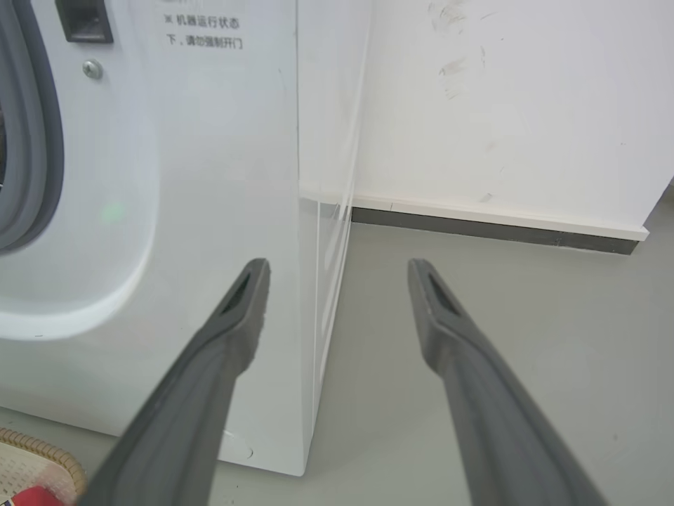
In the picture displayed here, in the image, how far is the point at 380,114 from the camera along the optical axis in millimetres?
719

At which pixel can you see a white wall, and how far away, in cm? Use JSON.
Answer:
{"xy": [517, 105], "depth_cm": 66.5}

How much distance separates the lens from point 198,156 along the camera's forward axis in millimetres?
157

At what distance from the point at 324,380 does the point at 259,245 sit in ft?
1.355

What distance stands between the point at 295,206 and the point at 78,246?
0.178 metres

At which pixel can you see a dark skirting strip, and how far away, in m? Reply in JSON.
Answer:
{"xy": [489, 230], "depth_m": 0.835}

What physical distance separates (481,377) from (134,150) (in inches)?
7.56

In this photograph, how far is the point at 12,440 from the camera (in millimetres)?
307

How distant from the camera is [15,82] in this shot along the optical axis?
16.5cm

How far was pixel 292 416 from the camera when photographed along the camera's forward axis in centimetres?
31.1

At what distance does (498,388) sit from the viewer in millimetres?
69

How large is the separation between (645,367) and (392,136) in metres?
0.629

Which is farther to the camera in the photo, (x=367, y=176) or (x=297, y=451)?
(x=367, y=176)

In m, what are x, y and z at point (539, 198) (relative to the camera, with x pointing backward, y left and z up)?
(-0.769, -0.451, 0.122)

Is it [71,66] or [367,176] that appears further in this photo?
[367,176]

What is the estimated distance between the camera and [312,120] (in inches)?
6.74

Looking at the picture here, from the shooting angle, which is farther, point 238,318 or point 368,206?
point 368,206

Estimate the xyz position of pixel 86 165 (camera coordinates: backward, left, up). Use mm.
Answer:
(-194, 144, 50)

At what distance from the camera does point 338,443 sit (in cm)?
47.0
